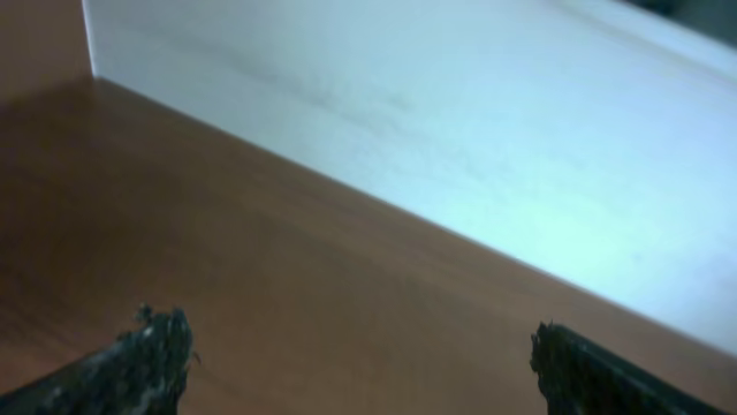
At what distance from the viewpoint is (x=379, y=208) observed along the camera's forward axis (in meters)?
0.622

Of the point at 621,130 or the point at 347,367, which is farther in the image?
the point at 621,130

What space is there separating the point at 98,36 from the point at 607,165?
2.758 ft

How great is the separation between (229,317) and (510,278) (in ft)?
1.390

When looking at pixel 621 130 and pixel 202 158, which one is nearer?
pixel 621 130

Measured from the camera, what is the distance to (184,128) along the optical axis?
613mm

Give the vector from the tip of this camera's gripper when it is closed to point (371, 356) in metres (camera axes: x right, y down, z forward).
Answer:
(0.003, 0.130, 0.317)

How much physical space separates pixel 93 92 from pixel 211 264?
0.405 m

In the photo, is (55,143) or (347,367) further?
(55,143)

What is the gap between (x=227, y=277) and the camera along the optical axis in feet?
1.405

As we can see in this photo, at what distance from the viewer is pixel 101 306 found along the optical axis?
358mm

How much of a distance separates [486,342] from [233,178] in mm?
423

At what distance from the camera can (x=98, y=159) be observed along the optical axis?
498 mm

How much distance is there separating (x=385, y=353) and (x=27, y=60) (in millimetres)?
655

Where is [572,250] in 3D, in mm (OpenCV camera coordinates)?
(338, 70, 617)

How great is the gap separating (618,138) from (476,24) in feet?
0.816

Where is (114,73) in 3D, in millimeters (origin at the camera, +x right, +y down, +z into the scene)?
(-455, -242, 662)

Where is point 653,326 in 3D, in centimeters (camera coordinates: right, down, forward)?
(47.7, 19.9, 62.1)

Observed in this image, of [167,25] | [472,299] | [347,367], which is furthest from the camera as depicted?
[167,25]

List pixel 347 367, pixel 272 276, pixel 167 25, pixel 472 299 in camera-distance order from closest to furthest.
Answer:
1. pixel 347 367
2. pixel 272 276
3. pixel 472 299
4. pixel 167 25

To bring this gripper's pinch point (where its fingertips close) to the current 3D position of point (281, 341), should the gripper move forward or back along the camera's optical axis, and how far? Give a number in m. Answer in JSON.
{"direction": "forward", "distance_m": 0.296}

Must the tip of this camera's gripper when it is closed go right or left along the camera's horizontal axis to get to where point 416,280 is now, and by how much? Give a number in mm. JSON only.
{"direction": "right", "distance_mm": 67}

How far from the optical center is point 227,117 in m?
0.654

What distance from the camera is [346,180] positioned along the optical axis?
651mm

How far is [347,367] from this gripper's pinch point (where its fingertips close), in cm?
32.8

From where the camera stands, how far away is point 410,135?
0.583 meters

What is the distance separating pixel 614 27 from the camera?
44.0 cm
